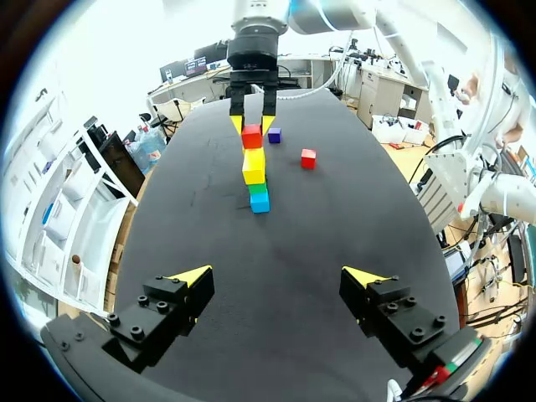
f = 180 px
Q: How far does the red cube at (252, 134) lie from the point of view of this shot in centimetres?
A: 26.4 centimeters.
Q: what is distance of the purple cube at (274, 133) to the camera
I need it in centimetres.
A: 42.7 centimeters.
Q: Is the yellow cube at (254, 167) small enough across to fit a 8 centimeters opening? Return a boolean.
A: True
